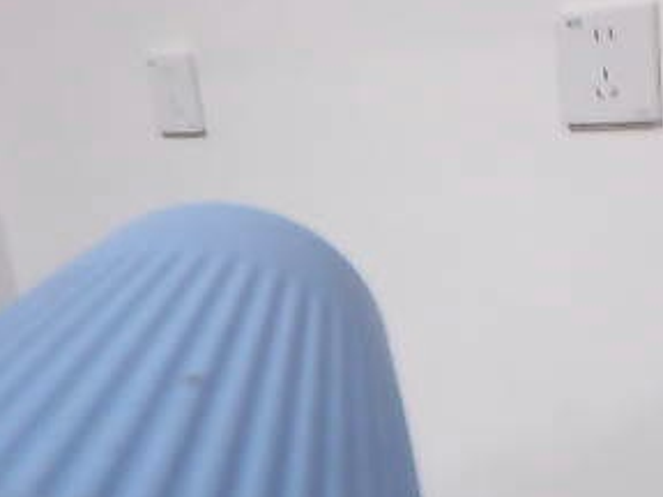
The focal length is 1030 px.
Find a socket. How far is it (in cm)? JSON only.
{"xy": [613, 65], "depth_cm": 77.1}
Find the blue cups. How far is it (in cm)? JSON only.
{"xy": [146, 477], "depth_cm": 8.5}
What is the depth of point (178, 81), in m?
1.09
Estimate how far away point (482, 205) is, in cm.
89.4
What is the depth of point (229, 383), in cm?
10.5
